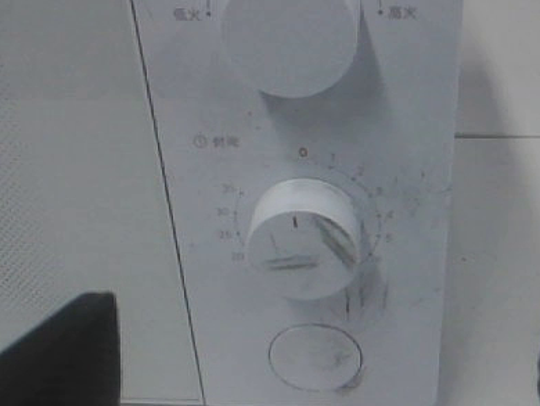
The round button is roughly 3 cm across.
